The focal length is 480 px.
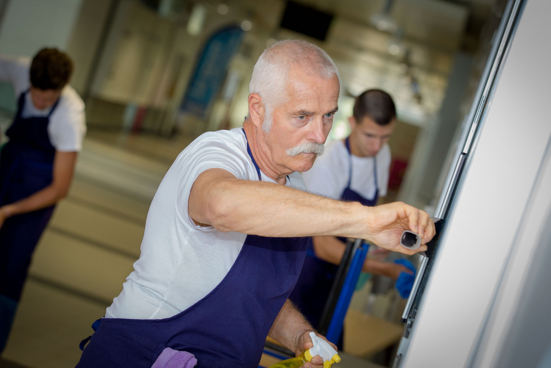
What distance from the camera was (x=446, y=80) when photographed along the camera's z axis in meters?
13.3

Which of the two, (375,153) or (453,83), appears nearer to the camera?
(375,153)

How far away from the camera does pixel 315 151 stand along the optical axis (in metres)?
1.09

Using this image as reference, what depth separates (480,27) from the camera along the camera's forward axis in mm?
8195

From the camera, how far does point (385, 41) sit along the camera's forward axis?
10.9 meters

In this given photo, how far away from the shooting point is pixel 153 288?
106 cm

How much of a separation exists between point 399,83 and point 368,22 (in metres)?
5.95

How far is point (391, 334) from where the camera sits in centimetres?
266

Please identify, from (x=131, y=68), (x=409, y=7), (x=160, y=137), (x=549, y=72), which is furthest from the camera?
(x=160, y=137)

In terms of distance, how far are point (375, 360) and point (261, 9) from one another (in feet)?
32.2

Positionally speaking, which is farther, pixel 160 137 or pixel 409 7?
pixel 160 137

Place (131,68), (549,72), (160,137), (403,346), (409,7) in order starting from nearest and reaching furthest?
(549,72)
(403,346)
(409,7)
(131,68)
(160,137)

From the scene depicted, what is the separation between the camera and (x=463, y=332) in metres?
0.85

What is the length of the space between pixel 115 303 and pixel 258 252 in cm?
37

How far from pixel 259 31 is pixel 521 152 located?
13.9 m

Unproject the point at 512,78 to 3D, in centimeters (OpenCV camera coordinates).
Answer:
(41, -18, 82)

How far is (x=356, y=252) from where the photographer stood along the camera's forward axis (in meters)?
1.76

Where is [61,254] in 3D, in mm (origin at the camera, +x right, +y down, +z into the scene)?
(-1751, 580, 3906)

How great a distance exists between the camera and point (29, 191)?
248 cm

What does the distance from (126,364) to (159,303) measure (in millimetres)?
158

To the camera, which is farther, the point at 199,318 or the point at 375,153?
the point at 375,153

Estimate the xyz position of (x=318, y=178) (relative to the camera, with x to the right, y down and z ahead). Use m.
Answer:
(0.19, -0.02, 2.13)

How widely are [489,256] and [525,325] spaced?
0.15 meters
